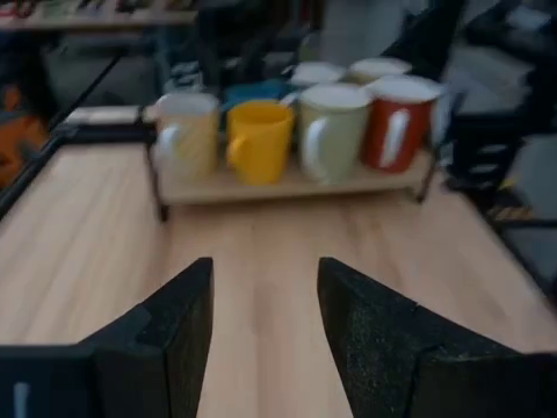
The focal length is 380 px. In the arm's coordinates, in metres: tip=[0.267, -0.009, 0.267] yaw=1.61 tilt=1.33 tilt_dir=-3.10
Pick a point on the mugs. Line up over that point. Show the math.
Mugs: at (259, 138)
Going straight down, the gripper lands: below the image
Offset right in the image ≈ 0.015 m
Offset up in the image ≈ 0.392 m
Image right, in the arm's axes = (cos(yaw), sin(yaw)) = (cos(1.61), sin(1.61)) = (-0.039, 0.999)
Image up, in the arm's axes = (-sin(yaw), cos(yaw)) = (-0.999, -0.039)
Move = offset right × image right + offset up × image up = 0.015 × (-0.039, 0.999) + 0.392 × (-0.999, -0.039) = (-0.392, 0.000) m
Goal = tip + move = (0.267, -0.009) + (-0.392, 0.000) = (-0.125, -0.009) m
Length of the move = √((-0.392)² + 0.000²) = 0.392 m
Already lined up (within 0.02 m)? 0.392 ≥ 0.02, so no
